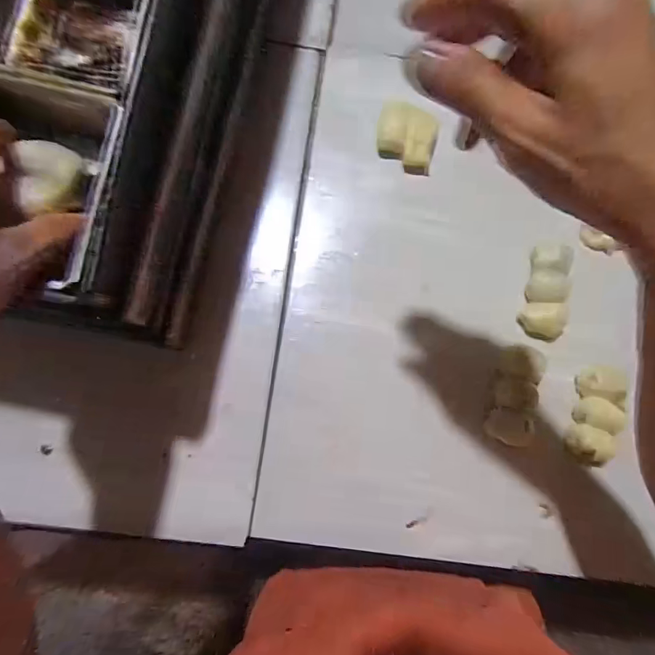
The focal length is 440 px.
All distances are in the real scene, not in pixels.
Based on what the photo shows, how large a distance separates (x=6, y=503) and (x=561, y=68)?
2.024 ft

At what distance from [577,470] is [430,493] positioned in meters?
0.14

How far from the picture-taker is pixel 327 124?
46.0 cm

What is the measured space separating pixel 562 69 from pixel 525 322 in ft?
0.99

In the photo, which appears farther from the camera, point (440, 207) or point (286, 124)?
point (286, 124)

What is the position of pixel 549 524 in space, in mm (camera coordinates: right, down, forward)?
(211, 186, 394)

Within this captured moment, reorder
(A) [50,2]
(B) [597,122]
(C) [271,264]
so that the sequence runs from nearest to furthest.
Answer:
(B) [597,122], (A) [50,2], (C) [271,264]

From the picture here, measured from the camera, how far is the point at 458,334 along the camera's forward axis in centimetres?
41.6

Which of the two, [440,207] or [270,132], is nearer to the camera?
[440,207]

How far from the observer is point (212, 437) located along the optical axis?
1.327 ft

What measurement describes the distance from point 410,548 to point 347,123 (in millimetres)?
424

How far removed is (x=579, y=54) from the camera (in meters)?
0.15

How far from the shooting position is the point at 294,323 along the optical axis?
1.401ft

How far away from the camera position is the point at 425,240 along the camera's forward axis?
1.361ft

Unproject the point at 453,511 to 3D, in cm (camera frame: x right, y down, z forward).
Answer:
(11.9, 17.3, 39.7)

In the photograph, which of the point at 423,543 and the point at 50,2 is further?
the point at 423,543

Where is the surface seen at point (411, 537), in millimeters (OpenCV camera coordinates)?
(79, 197, 398)

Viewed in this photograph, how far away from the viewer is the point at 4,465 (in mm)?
477

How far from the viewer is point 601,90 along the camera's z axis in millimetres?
152

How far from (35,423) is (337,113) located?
0.47 meters

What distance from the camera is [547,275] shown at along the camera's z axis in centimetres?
42.2

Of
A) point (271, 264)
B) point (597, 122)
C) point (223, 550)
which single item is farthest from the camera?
point (271, 264)
